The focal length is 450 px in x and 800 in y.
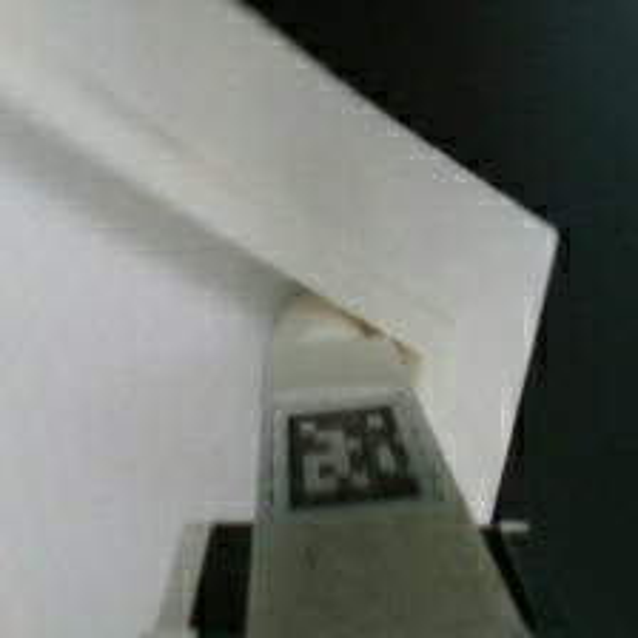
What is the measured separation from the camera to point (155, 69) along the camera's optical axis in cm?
9.7

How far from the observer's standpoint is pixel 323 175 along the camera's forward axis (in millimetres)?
103

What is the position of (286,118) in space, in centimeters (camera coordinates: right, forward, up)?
(-0.8, 10.0, 2.5)

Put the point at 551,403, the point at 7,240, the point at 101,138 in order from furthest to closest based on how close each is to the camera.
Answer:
the point at 551,403 > the point at 7,240 > the point at 101,138

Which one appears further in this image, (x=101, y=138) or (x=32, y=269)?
(x=32, y=269)

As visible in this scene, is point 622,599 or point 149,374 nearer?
point 149,374

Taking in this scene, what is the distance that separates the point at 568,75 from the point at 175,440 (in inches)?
5.19

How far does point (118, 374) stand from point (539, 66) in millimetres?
133

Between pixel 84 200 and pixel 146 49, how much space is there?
0.139ft

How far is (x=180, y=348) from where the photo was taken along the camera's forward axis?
13.2 cm

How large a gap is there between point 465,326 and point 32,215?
116 mm

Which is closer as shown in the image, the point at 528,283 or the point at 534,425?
the point at 528,283

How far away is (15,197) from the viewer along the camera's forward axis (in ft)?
0.401

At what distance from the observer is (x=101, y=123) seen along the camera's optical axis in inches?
3.82

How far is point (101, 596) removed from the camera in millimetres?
140

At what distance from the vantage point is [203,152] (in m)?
0.100

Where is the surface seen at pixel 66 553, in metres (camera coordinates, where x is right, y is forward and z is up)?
(-0.078, 0.137, -0.041)

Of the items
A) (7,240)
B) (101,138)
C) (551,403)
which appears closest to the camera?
(101,138)

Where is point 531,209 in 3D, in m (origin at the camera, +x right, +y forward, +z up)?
(0.063, 0.138, 0.018)

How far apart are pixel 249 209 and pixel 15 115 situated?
2.72 inches

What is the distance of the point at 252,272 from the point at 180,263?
0.020 m

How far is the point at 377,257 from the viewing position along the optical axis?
10.7 centimetres

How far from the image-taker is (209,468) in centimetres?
13.8
